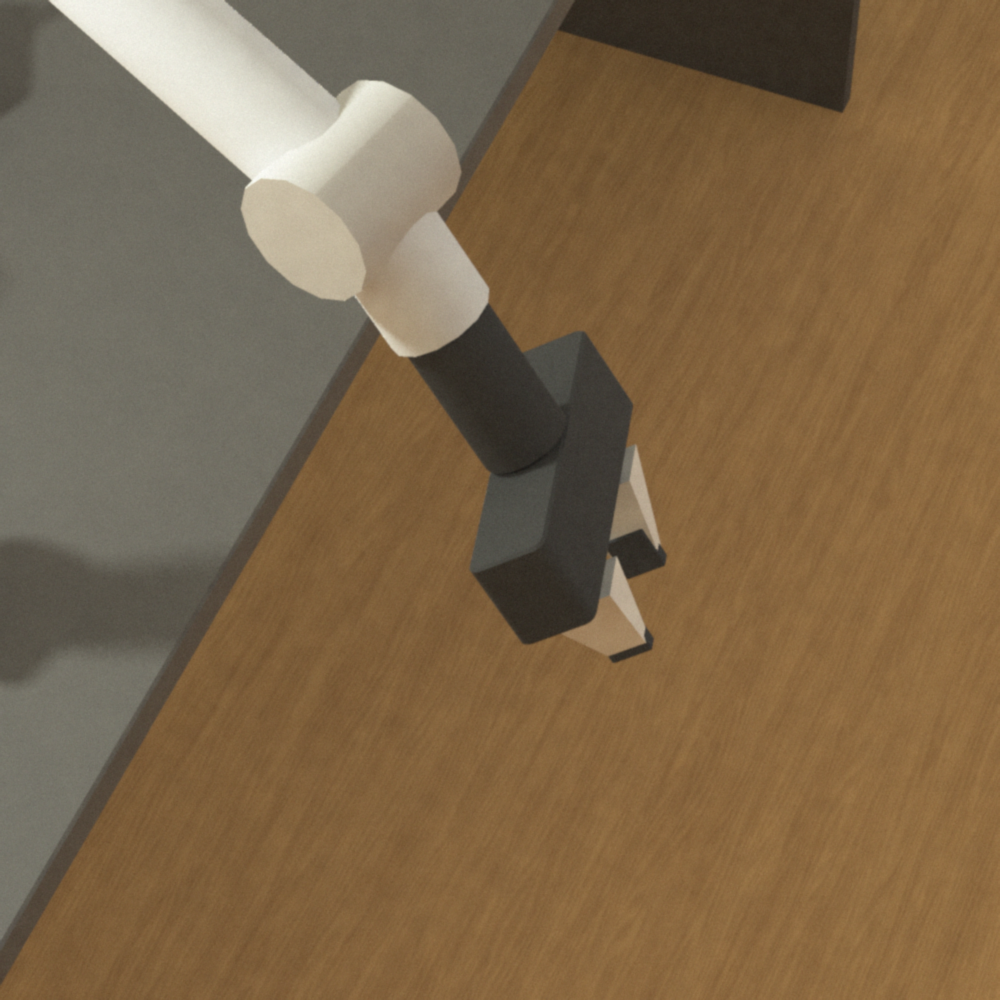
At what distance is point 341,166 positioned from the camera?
4.955ft

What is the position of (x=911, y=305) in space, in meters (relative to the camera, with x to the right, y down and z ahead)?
(0.346, -0.164, 3.214)

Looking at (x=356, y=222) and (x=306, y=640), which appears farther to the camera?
(x=306, y=640)

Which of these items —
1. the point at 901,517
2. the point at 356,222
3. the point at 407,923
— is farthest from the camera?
the point at 901,517

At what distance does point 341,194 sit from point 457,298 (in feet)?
0.25

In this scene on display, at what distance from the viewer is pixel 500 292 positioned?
3222 mm

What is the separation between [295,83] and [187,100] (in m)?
0.04

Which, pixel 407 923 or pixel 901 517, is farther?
pixel 901 517

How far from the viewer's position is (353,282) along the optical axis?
1.53 metres

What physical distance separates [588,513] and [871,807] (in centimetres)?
133.5

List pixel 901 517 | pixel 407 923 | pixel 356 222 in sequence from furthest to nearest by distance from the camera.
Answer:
pixel 901 517, pixel 407 923, pixel 356 222

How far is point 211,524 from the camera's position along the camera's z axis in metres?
2.14

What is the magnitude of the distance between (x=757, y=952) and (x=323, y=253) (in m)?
1.38

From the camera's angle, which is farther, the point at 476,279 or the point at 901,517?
the point at 901,517

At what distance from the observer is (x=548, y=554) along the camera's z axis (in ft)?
5.09

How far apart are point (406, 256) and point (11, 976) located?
1.37 meters

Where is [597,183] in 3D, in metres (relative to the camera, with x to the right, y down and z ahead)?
(0.084, -0.273, 3.303)

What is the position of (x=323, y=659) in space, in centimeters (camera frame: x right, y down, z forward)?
(-13.7, 12.4, 297.7)

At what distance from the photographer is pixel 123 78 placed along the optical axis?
2364 mm

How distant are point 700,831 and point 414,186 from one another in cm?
141.3

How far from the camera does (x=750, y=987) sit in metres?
2.79

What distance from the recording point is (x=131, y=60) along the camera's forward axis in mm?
1542

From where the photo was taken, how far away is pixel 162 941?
9.228 ft
